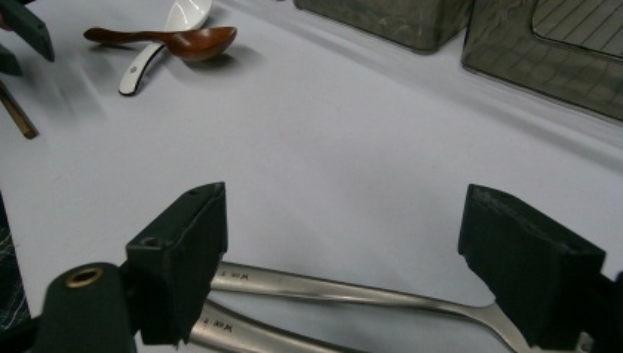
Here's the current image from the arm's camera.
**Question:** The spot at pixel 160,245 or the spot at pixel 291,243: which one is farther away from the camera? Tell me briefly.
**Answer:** The spot at pixel 291,243 is the farther one.

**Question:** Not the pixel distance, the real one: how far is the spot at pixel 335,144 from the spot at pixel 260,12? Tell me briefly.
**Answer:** roughly 18.8 centimetres

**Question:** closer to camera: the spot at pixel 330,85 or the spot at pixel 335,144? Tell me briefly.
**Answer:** That's the spot at pixel 335,144.

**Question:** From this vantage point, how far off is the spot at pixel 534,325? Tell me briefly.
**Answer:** Its depth is about 6.8 centimetres.

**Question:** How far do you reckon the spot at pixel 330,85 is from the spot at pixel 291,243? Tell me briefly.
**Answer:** About 11.5 centimetres apart.

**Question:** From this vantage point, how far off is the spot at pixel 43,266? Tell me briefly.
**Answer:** Close to 16.3 centimetres.

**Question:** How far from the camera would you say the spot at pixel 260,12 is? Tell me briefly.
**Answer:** Looks like 29.8 centimetres.

